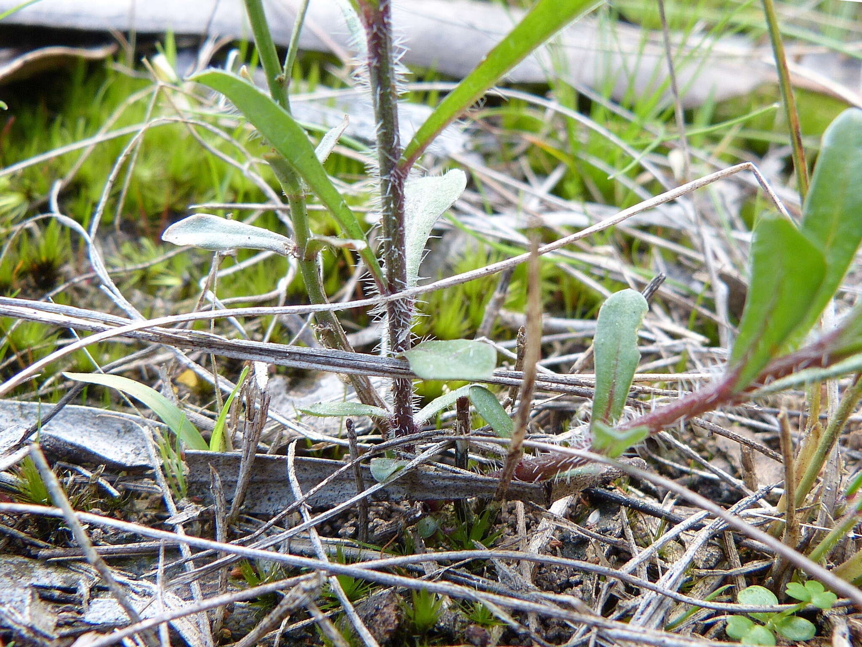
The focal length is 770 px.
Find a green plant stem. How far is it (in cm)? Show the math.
Position in the image: (313, 277)
Opposite edges: (274, 153), (385, 432)
Apparent size = sqrt((385 - 274)^2 + (432 - 153)^2) = 300 px
Real size ≈ 5.2 cm
Depth = focal length * real size / apparent size = 770 * 5.2 / 300 = 13.3 cm
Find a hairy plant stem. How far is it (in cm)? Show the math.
Position in the image: (706, 405)
Opposite edges: (514, 475), (848, 353)
Apparent size = sqrt((848 - 514)^2 + (475 - 353)^2) = 356 px
Real size ≈ 5.3 cm
Depth = focal length * real size / apparent size = 770 * 5.3 / 356 = 11.5 cm
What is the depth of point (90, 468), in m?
0.151
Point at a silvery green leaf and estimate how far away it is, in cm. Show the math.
Position in the image: (616, 352)
Opposite edges: (606, 423), (626, 290)
Apparent size = sqrt((626 - 606)^2 + (423 - 290)^2) = 134 px
Real size ≈ 2.2 cm
Depth = focal length * real size / apparent size = 770 * 2.2 / 134 = 12.6 cm
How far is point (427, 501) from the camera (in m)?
0.142
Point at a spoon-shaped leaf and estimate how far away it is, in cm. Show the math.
Position in the image: (289, 147)
Opposite edges: (220, 70), (382, 275)
Apparent size = sqrt((382 - 220)^2 + (275 - 70)^2) = 261 px
Real size ≈ 3.8 cm
Depth = focal length * real size / apparent size = 770 * 3.8 / 261 = 11.2 cm
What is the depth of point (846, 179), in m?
0.105
